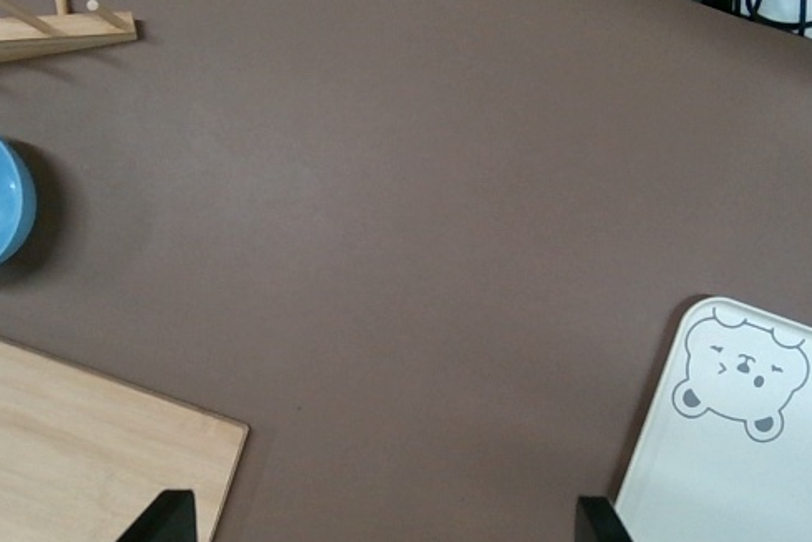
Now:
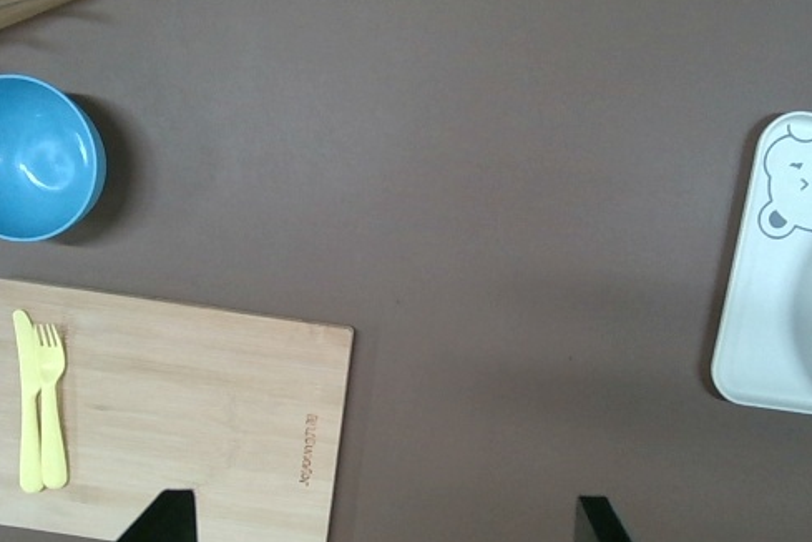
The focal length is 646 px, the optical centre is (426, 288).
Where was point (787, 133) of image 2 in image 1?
[712, 316]
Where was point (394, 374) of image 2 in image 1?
[280, 482]
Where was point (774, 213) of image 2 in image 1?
[689, 392]
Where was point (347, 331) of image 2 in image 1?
[240, 429]
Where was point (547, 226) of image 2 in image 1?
[461, 362]
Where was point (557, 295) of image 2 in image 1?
[460, 432]
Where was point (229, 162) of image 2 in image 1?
[160, 237]
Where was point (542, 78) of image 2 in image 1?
[481, 217]
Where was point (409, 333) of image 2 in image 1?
[304, 442]
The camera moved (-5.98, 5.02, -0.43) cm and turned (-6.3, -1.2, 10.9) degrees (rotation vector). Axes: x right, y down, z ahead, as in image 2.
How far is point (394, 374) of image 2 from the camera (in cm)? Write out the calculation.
In image 1: (280, 482)
Lens distortion: small
Corrected for the turn = (280, 482) rotated by (6.3, 1.2, -10.9) degrees = (329, 428)
Parallax in x = 329 − 394 = -65 px
Pixels from centre = 329 − 426 = -97 px
Depth = (focal length × move right − pixels from centre × move ahead) / parallax = (646 × (-5.98) − (-97) × (-0.43)) / (-65) = (-3863.08 − 41.71) / (-65) = -3904.79 / (-65) = 60.1 cm
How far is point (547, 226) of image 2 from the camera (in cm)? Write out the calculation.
In image 1: (461, 362)
Lens distortion: small
Corrected for the turn = (461, 362) rotated by (6.3, 1.2, -10.9) degrees = (481, 282)
Parallax in x = 481 − 547 = -66 px
Pixels from centre = 481 − 426 = 55 px
Depth = (focal length × move right − pixels from centre × move ahead) / parallax = (646 × (-5.98) − 55 × (-0.43)) / (-66) = (-3863.08 − (-23.65)) / (-66) = -3839.43 / (-66) = 58.2 cm
